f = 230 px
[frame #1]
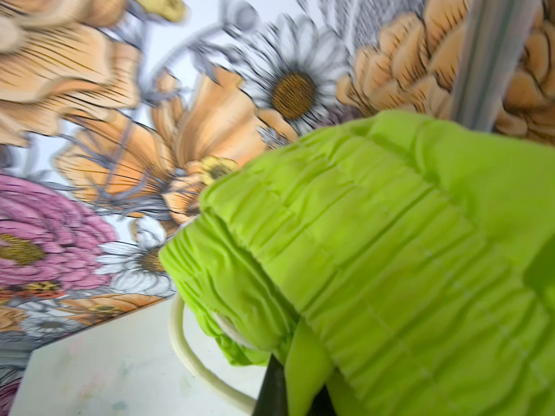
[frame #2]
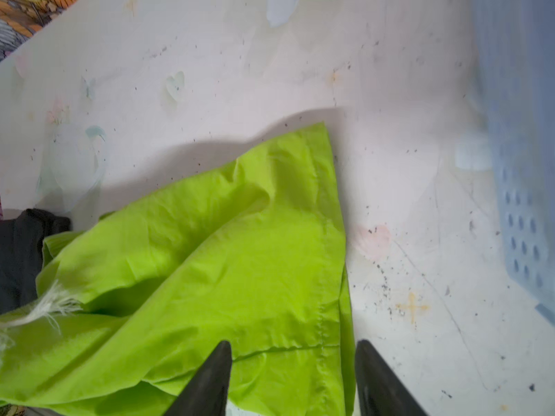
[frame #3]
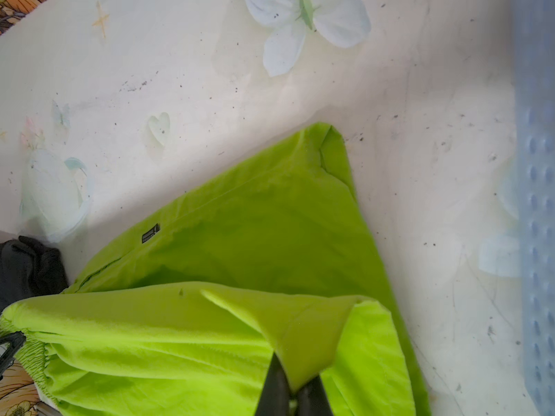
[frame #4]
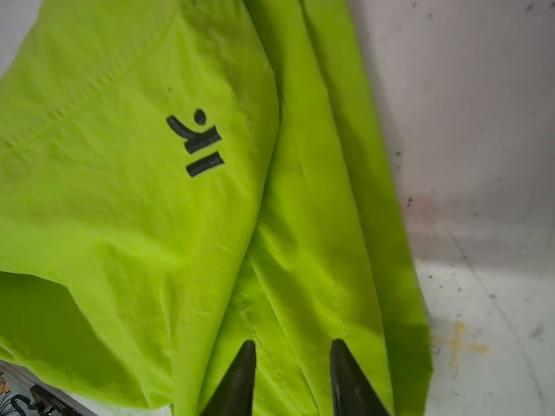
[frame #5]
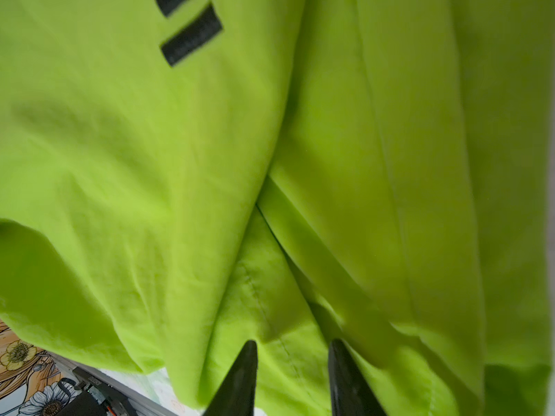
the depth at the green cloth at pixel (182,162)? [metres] Roughly 0.088 m
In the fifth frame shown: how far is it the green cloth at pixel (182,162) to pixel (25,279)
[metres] Roughly 0.172 m
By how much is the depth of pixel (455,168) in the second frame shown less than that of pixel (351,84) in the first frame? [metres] 0.093 m
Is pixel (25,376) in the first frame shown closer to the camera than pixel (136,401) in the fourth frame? No
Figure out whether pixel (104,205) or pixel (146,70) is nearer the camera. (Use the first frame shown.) Pixel (146,70)
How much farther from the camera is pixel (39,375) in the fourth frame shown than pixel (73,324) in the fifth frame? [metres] 0.032 m
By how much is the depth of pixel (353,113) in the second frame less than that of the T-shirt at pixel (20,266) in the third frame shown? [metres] 0.210 m
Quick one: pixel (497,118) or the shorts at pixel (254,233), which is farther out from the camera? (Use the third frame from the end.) The shorts at pixel (254,233)
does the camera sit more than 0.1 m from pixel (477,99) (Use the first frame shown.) Yes
